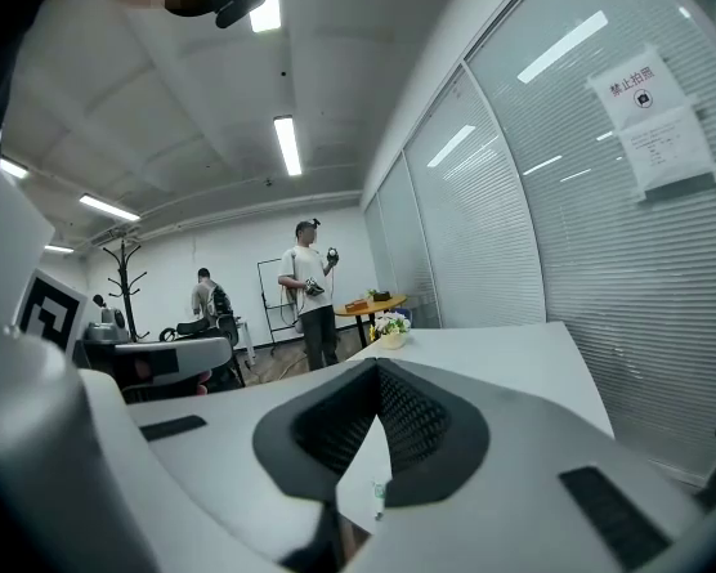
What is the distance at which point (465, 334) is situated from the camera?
0.965 metres

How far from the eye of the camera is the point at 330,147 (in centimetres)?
299.6

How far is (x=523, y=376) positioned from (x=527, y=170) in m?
0.875

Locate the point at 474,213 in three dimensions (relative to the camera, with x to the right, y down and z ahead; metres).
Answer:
(0.732, -0.457, 1.047)

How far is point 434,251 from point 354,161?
288.6 centimetres

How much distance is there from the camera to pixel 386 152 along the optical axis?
2.003 m

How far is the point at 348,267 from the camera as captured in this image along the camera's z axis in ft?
12.751

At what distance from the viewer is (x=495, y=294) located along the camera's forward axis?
1.046m

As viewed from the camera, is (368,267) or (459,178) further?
(368,267)

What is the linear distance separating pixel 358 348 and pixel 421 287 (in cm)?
167.9

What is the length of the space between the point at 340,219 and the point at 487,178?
3.247 m

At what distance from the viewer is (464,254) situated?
1.253 m

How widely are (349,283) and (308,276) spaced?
1889mm

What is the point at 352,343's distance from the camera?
11.415ft

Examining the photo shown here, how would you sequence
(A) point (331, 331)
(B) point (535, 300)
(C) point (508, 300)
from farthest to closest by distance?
(A) point (331, 331) → (C) point (508, 300) → (B) point (535, 300)

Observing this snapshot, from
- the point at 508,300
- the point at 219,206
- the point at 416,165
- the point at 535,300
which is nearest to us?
the point at 535,300

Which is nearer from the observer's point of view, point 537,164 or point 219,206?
point 537,164

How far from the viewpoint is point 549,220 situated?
0.593 meters

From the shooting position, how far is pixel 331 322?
226.2 centimetres

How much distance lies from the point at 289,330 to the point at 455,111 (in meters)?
4.076

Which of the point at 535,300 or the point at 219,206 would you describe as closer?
the point at 535,300

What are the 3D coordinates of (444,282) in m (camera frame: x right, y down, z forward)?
(0.751, -0.026, 1.587)

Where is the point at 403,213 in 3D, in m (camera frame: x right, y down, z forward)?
(0.505, -0.818, 2.034)
